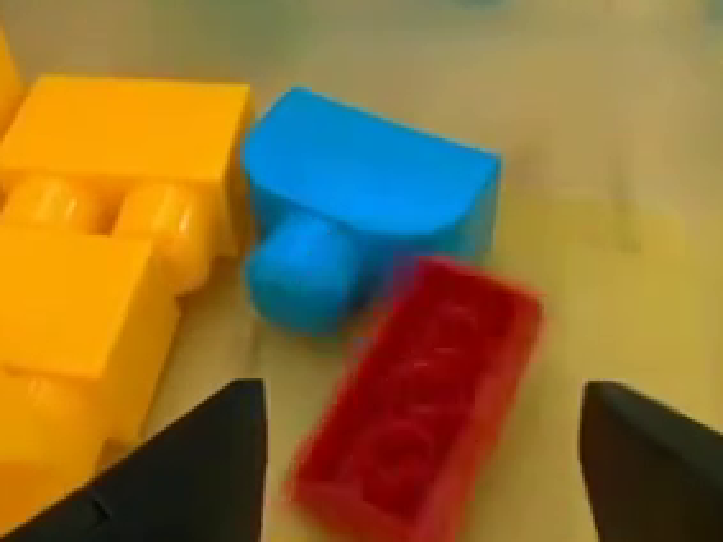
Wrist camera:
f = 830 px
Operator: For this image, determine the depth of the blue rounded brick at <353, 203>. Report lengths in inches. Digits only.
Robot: 7.9
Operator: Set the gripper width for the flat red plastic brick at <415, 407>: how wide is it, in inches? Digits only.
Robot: 1.3
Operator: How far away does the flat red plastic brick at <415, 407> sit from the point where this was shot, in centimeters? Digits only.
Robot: 17.5
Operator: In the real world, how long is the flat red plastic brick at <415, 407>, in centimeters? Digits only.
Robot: 6.6
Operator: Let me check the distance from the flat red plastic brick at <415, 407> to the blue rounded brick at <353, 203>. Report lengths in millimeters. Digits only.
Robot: 53
